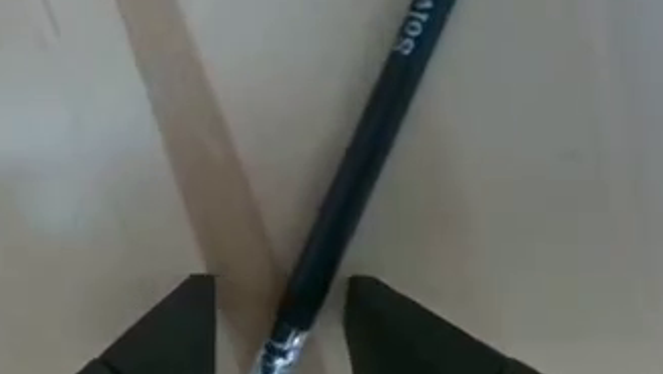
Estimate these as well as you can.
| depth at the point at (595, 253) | 113 millimeters |
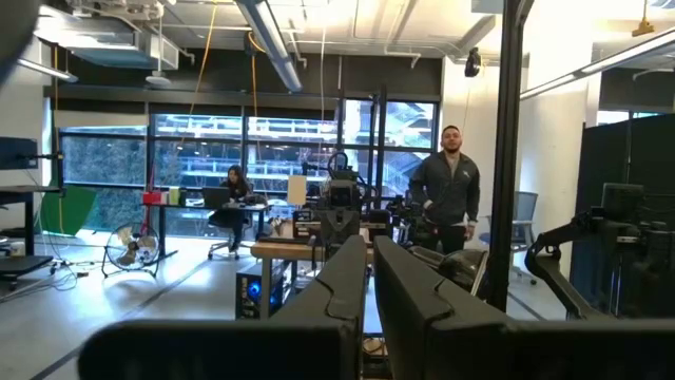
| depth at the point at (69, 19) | 3344 millimeters |
